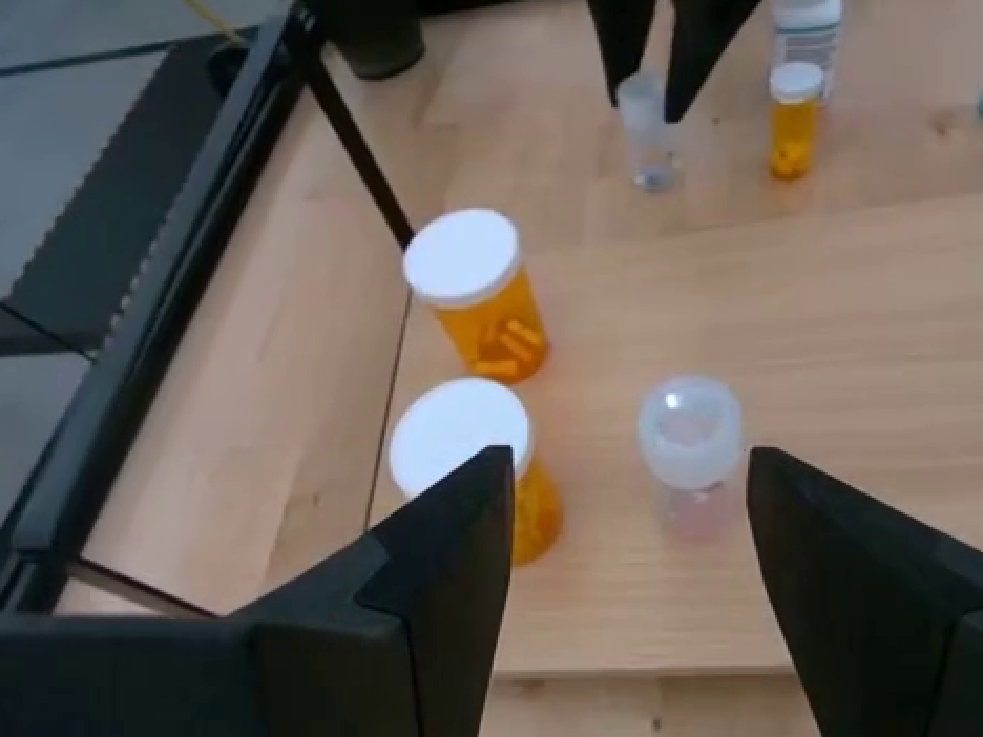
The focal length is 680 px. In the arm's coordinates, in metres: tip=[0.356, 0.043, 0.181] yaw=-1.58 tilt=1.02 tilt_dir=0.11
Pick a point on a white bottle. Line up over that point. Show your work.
White bottle: pixel (797, 24)
Going straight down, the gripper lands at: (690, 716)
Offset right in the image: about 0.099 m
Offset up in the image: about 0.333 m
Image right, in the arm's axes = (cos(yaw), sin(yaw)) = (cos(-1.58), sin(-1.58)) = (-0.009, -1.000)
Image up, in the arm's axes = (-sin(yaw), cos(yaw)) = (1.000, -0.009)
Move = offset right * image right + offset up * image up = 0.099 * (-0.009, -1.000) + 0.333 * (1.000, -0.009) = (0.332, -0.102) m
Target = tip + move = (0.356, 0.043) + (0.332, -0.102) = (0.688, -0.059) m
Distance to move = sqrt(0.332^2 + (-0.102)^2) = 0.347 m
Lined up before moving (within 0.02 m)? 0.347 >= 0.02, so no
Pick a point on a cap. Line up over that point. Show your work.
Cap: pixel (461, 261)
Going straight down, the gripper lands at: (690, 716)
Offset right in the image: about -0.065 m
Offset up in the image: about 0.134 m
Image right, in the arm's axes = (cos(yaw), sin(yaw)) = (cos(-1.58), sin(-1.58)) = (-0.009, -1.000)
Image up, in the arm's axes = (-sin(yaw), cos(yaw)) = (1.000, -0.009)
Move = offset right * image right + offset up * image up = -0.065 * (-0.009, -1.000) + 0.134 * (1.000, -0.009) = (0.135, 0.064) m
Target = tip + move = (0.356, 0.043) + (0.135, 0.064) = (0.491, 0.107) m
Distance to move = sqrt(0.135^2 + 0.064^2) = 0.149 m
Lined up before moving (within 0.02 m)? 0.149 >= 0.02, so no
